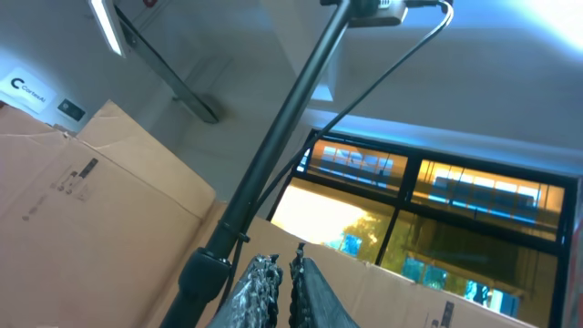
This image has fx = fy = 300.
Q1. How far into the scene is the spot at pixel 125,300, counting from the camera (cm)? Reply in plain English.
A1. The camera is separated from the spot at pixel 125,300 by 108.7 centimetres.

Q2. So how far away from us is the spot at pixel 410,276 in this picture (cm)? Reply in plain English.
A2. From the lens, the spot at pixel 410,276 is about 269.1 centimetres away.

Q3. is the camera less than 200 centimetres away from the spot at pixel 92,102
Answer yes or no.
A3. no

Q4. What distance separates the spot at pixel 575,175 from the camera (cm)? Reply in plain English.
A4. From the viewpoint of this photo, the spot at pixel 575,175 is 247.5 centimetres away.

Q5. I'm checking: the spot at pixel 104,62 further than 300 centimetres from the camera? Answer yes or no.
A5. yes

